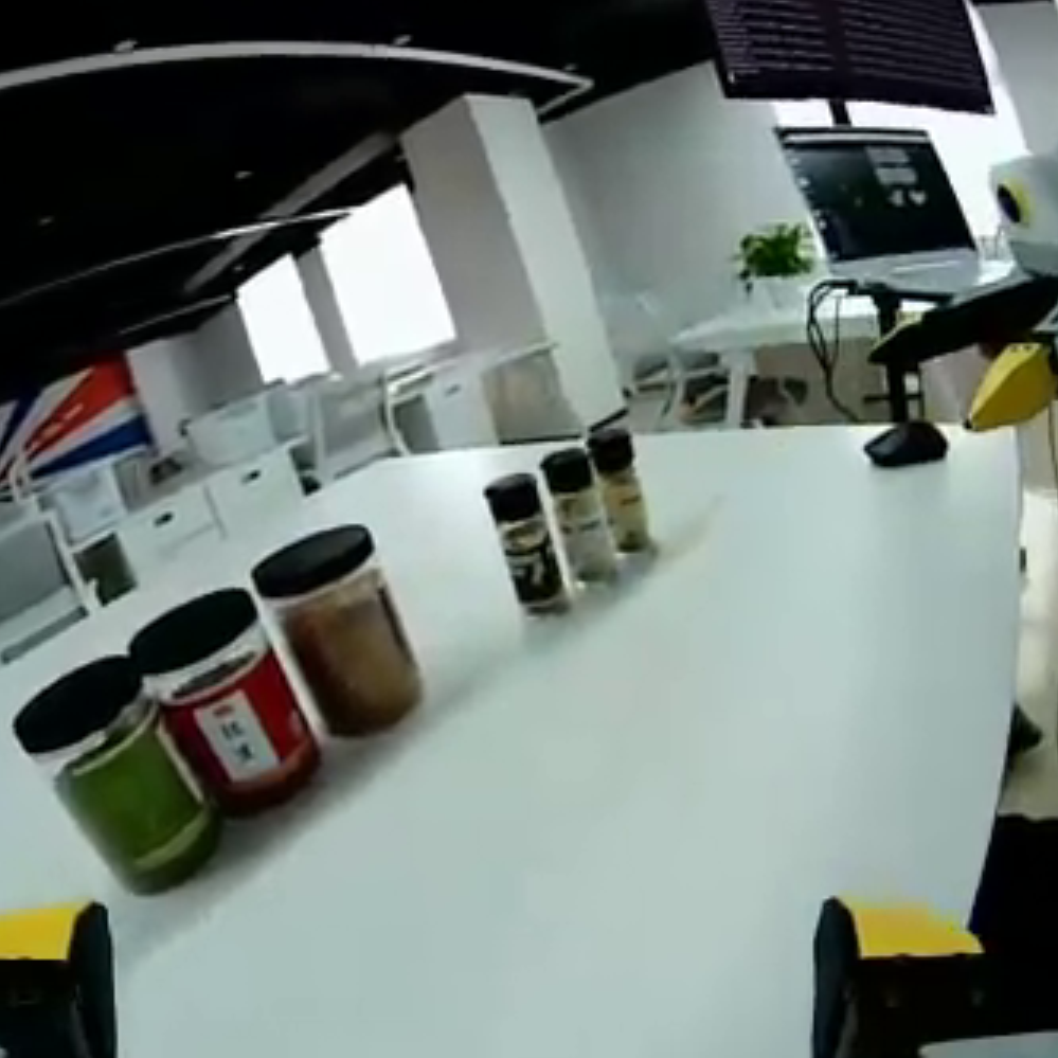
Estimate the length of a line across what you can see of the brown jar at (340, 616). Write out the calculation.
Physical size ≈ 13.5 cm
Edge pixels: (303, 542), (394, 723)
Size in the image = √((394 - 303)² + (723 - 542)²) = 203 px
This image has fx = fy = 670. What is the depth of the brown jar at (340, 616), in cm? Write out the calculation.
Distance = focal length · physical size / size in the image = 670 · 13.5 / 203 = 44.6 cm
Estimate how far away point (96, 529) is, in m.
2.197
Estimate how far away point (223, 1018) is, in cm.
24.6
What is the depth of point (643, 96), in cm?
390.8
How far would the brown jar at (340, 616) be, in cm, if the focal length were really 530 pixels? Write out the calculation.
Distance = focal length · physical size / size in the image = 530 · 13.5 / 203 = 35.2 cm
